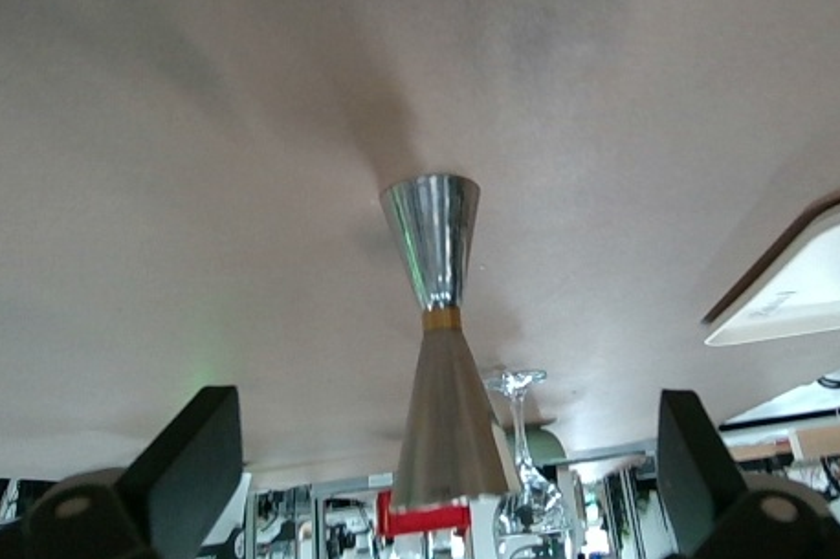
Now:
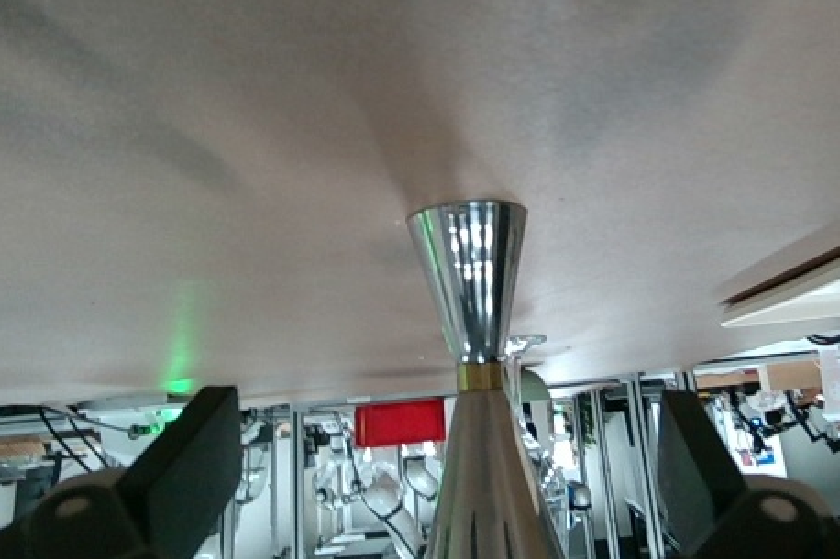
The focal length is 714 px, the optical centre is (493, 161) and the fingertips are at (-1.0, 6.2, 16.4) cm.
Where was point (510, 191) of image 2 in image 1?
[461, 164]
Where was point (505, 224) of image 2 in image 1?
[459, 190]
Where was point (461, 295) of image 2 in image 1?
[424, 253]
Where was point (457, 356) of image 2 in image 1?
[424, 308]
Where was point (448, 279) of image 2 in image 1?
[415, 247]
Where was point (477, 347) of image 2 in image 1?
[438, 296]
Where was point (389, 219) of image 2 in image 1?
[365, 197]
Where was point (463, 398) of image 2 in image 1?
[427, 341]
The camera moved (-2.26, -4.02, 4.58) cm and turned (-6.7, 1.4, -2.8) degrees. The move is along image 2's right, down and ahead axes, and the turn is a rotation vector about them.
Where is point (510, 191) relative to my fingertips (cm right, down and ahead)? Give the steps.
In image 1: (461, 164)
Lens distortion: small
Without the rotation = (461, 164) rotated by (6.7, -1.4, 2.8) degrees = (445, 78)
Parallax in y = 78 − 191 = -113 px
Pixels from centre = 78 − 161 = -83 px
Depth = (focal length × move down − pixels from centre × move ahead) ÷ parallax = (714 × (-4.02) − (-83) × 4.58) ÷ (-113) = (-2870.28 − (-380.14)) ÷ (-113) = -2490.14 ÷ (-113) = 22.0 cm
Right of the camera = (x − centre x) × depth ÷ focal length = (510 − 493) × 22.0 ÷ 714 = 0.5 cm
Down from the camera = (y − centre y) × depth ÷ focal length = (191 − 161) × 22.0 ÷ 714 = 0.9 cm
From the fingertips = (right, down, depth) − fingertips = (0.5, 0.9, 22.0) − (-1.0, 6.2, 16.4) = (1.5, -5.3, 5.6) cm
Would closing now pinch that exact spot? no
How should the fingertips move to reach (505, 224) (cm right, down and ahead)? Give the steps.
In image 1: (459, 190)
Lens distortion: small
Without the rotation = (459, 190) rotated by (6.7, -1.4, 2.8) degrees = (442, 104)
Parallax in y = 104 − 224 = -120 px
Pixels from centre = 104 − 161 = -57 px
Depth = (focal length × move down − pixels from centre × move ahead) ÷ parallax = (714 × (-4.02) − (-57) × 4.58) ÷ (-120) = (-2870.28 − (-261.06)) ÷ (-120) = -2609.22 ÷ (-120) = 21.7 cm
Right of the camera = (x − centre x) × depth ÷ focal length = (505 − 493) × 21.7 ÷ 714 = 0.4 cm
Down from the camera = (y − centre y) × depth ÷ focal length = (224 − 161) × 21.7 ÷ 714 = 1.9 cm
From the fingertips = (right, down, depth) − fingertips = (0.4, 1.9, 21.7) − (-1.0, 6.2, 16.4) = (1.4, -4.3, 5.3) cm
Would closing now pinch that exact spot? no
